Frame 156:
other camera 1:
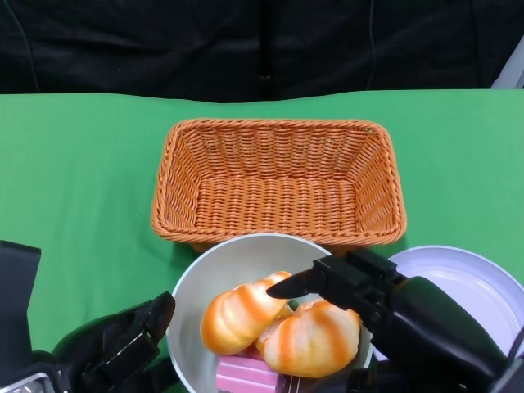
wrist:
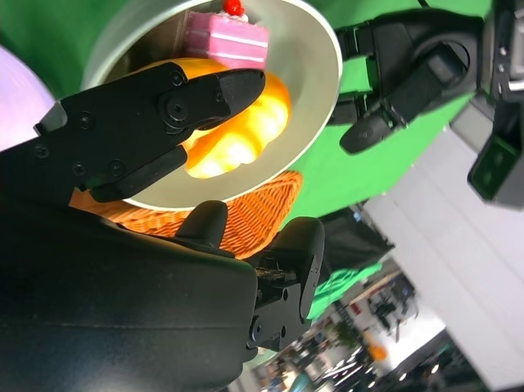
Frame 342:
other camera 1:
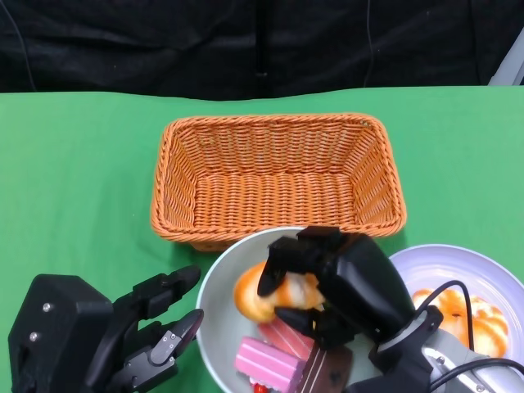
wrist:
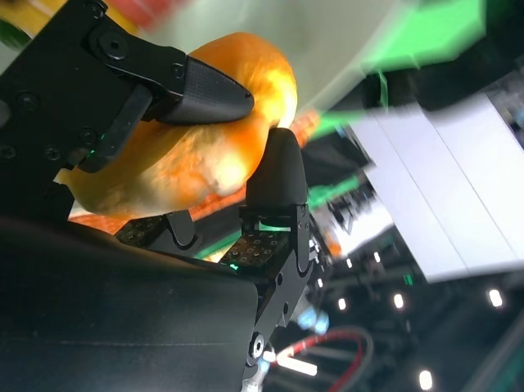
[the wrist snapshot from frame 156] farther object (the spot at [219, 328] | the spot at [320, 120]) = spot at [320, 120]
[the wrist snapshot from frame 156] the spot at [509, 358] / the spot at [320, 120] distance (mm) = 2632
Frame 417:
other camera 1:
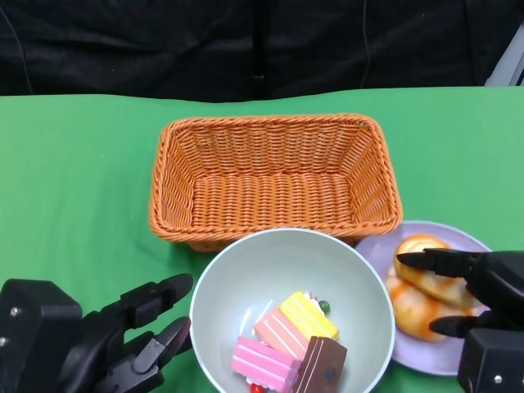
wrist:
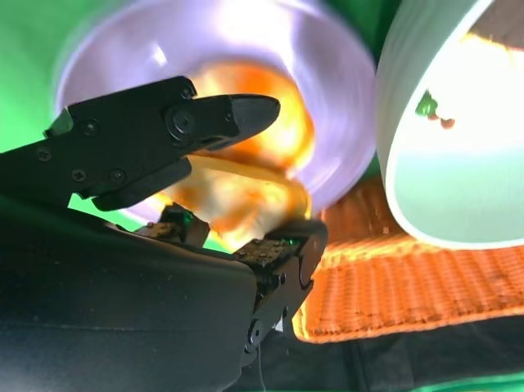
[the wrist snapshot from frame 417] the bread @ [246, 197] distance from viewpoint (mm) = 128
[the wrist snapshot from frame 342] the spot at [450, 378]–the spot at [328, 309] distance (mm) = 2497
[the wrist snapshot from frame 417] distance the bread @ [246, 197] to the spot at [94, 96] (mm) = 114
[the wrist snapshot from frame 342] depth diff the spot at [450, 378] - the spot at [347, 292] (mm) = -2333
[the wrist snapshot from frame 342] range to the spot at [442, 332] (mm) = 3289
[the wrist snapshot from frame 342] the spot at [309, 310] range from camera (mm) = 1134
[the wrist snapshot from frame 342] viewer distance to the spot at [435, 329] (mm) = 3393
